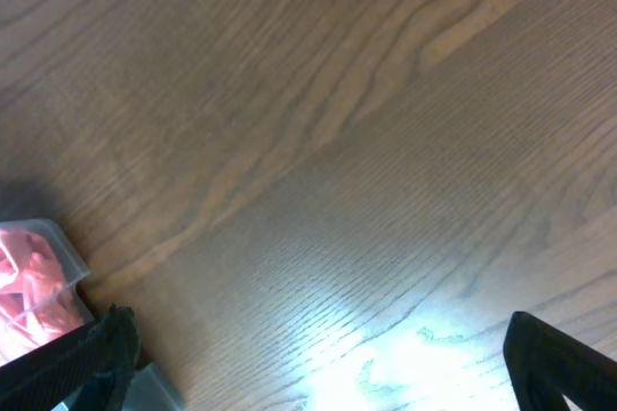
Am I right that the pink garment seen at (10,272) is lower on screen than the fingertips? No.
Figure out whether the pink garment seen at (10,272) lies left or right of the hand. Should be left.
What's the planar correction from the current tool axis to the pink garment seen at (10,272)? It's 9.3 in left and 3.6 in down in the gripper's frame.
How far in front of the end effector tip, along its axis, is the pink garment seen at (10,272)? Something like 6.3 in.
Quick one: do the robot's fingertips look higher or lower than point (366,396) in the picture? In the picture, the robot's fingertips appear higher than point (366,396).
